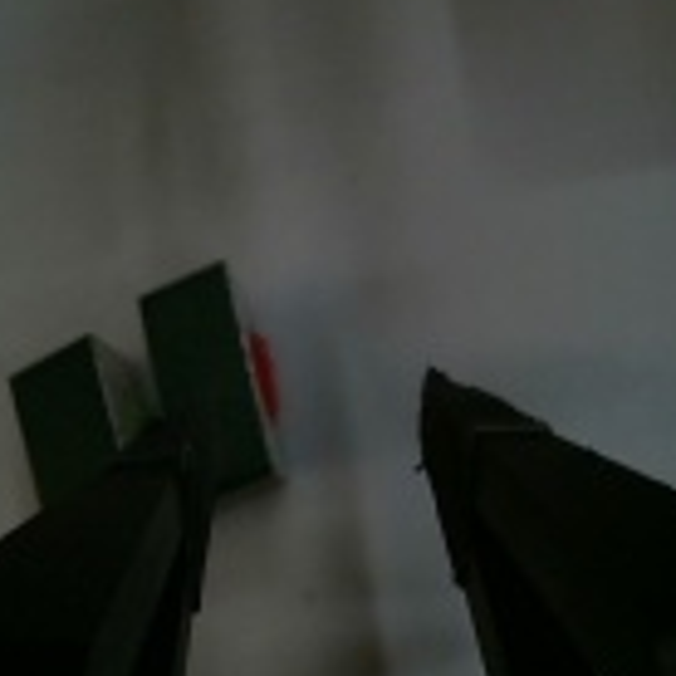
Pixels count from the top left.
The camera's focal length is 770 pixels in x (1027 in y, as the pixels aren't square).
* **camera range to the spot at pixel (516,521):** 111 mm.
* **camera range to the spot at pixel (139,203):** 205 mm.
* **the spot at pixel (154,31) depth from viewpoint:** 211 mm.
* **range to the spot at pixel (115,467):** 110 mm.
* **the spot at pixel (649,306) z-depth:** 201 mm.
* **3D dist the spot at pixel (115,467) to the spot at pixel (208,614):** 91 mm.
